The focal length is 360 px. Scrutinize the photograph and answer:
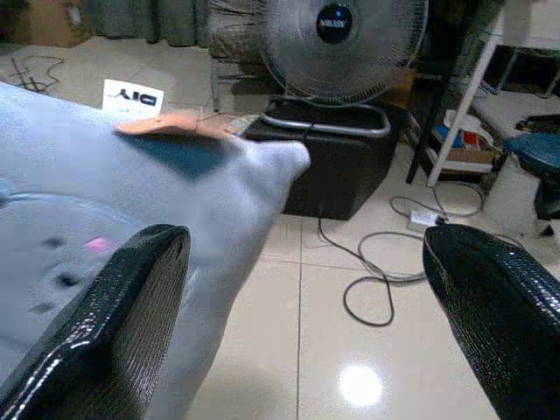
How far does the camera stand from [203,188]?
25.3 cm

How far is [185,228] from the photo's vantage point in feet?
0.332

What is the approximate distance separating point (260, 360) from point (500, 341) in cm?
83.2

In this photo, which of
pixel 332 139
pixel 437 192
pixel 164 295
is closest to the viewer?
pixel 164 295

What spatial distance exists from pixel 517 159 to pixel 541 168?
2.86 inches

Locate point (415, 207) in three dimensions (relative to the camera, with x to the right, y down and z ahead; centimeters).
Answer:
(48.5, 0.0, 126.8)

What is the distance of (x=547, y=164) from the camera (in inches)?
39.42

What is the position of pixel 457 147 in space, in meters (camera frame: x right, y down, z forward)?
(0.662, -0.225, 1.319)

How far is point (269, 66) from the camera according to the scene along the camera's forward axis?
104.2cm

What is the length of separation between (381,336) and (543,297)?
901mm

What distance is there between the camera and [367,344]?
0.869 m

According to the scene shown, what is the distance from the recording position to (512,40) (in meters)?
1.048

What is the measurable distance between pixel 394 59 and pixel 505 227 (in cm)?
68.4

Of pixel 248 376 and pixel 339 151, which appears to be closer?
pixel 248 376

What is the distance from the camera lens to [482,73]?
1113mm

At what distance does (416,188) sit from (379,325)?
641mm

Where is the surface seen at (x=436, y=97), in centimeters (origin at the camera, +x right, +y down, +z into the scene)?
(52.6, -37.0, 118.9)

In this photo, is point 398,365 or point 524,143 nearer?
point 398,365

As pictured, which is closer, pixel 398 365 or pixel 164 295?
pixel 164 295

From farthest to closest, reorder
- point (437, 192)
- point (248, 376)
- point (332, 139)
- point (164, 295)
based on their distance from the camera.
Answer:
point (437, 192), point (332, 139), point (248, 376), point (164, 295)

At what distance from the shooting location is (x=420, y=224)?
1160mm

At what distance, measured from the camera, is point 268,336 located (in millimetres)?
874

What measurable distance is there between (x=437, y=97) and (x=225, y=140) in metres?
1.131
